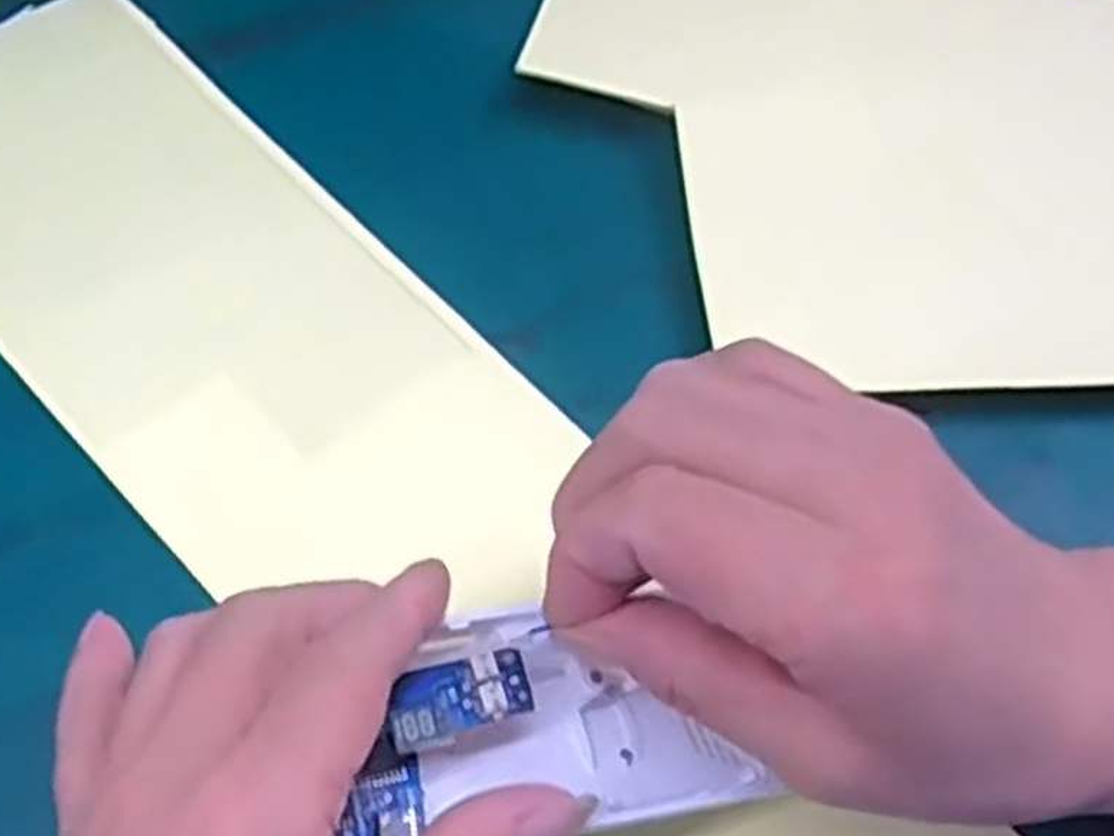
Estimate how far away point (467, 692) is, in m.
0.24
